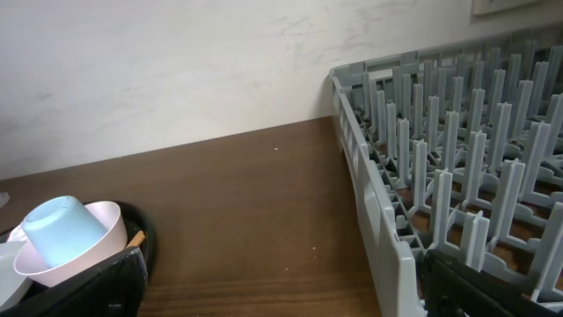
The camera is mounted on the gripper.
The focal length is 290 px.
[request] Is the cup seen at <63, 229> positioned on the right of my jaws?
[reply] no
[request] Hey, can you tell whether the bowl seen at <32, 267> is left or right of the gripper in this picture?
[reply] left
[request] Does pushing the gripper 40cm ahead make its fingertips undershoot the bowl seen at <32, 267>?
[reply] no
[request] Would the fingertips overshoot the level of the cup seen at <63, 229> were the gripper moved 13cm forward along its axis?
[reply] no
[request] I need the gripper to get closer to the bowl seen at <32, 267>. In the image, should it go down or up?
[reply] down
